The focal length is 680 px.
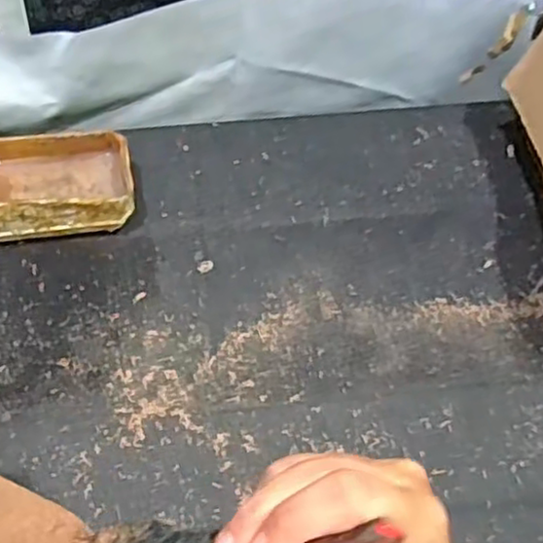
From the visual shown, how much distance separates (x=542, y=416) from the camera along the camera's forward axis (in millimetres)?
489

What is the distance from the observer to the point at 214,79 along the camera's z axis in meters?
0.778

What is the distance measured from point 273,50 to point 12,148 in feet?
1.211

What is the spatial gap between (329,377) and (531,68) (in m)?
0.251

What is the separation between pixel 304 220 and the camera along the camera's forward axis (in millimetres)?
537

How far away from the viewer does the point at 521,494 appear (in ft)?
1.507

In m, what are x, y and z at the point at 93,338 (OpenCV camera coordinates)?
(-0.132, 0.050, 0.484)

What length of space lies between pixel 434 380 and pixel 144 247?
8.93 inches

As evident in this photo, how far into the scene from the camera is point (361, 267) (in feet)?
1.795

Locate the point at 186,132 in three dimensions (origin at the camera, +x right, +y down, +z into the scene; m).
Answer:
(-0.072, -0.107, 0.551)

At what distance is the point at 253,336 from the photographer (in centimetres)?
51.2

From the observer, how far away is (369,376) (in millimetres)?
492

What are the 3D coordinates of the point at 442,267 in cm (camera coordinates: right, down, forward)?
(12.6, 0.1, 56.4)

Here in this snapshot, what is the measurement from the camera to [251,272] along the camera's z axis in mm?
524

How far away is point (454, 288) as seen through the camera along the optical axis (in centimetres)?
56.5

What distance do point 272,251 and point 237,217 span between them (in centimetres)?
3.7

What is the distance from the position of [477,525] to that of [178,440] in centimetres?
19.7

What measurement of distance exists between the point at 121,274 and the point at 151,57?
12.42 inches
